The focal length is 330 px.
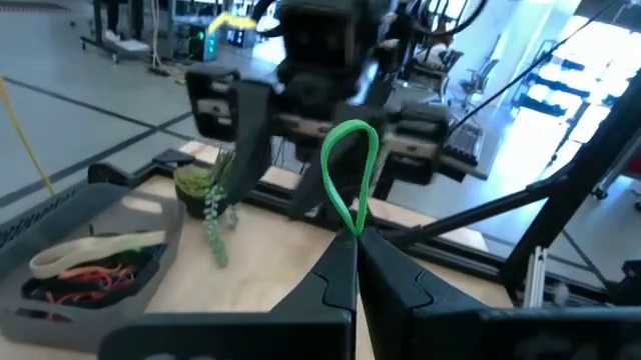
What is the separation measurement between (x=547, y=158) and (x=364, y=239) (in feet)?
15.670

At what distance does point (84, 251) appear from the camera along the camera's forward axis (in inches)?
15.21

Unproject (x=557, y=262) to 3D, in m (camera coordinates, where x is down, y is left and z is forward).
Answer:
(0.609, -1.798, 2.463)

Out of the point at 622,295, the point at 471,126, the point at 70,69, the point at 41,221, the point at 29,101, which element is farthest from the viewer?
the point at 70,69

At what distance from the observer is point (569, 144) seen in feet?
13.406

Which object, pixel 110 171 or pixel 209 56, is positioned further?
pixel 209 56

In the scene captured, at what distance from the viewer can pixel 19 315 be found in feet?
0.988

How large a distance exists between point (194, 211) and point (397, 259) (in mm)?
517

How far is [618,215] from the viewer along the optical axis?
3573 millimetres

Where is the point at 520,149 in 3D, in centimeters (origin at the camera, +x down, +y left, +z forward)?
(-42.5, -247.6, 404.1)

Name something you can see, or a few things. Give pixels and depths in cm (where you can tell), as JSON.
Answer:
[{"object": "green rubber band", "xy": [350, 171]}, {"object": "bin", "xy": [69, 275], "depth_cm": 36.6}]

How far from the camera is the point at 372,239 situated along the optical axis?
3.76 inches

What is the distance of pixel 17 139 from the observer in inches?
78.89

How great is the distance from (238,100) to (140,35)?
4.702m

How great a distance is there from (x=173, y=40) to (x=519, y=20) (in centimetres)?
462.8

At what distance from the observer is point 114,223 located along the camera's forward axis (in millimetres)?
475

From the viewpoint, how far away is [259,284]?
1.551ft

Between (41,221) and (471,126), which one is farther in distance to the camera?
(471,126)
